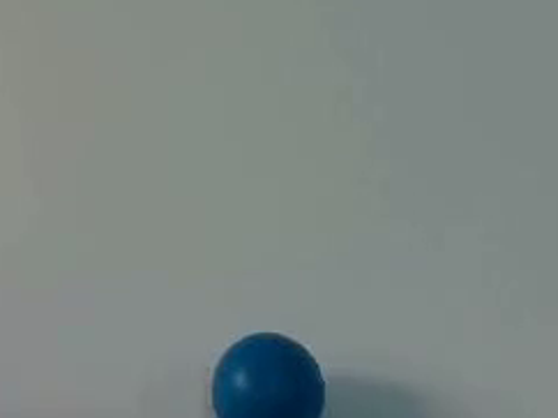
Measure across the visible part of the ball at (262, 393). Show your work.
Real size: about 4.1 cm
Edges: (210, 393), (323, 393)
Apparent size = 323 - 210 = 113 px
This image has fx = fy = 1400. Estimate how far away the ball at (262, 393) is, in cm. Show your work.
Depth = focal length * real size / apparent size = 1400 * 4.1 / 113 = 50.8 cm
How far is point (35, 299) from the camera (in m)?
0.583
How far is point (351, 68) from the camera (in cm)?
66.5
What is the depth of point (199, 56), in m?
0.671
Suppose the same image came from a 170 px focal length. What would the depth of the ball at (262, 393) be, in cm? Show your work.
Depth = focal length * real size / apparent size = 170 * 4.1 / 113 = 6.2 cm
